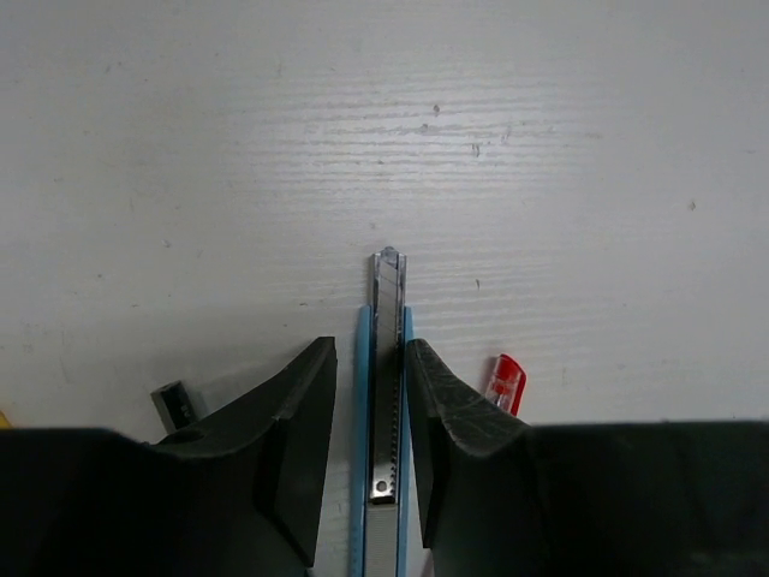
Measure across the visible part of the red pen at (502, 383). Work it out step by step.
Actual size ≈ 1.3 cm
Opposite edges: (490, 379), (524, 390)
Size in the image = √((524 − 490)² + (390 − 379)²) = 36 px
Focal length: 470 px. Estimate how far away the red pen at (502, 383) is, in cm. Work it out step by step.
Distance = focal length × actual size / size in the image = 470 × 1.3 / 36 = 17.0 cm
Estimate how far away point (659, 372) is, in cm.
17.4
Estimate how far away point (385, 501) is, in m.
0.15
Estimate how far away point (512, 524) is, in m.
0.04
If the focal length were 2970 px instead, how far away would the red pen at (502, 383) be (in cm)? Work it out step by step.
Distance = focal length × actual size / size in the image = 2970 × 1.3 / 36 = 107.2 cm
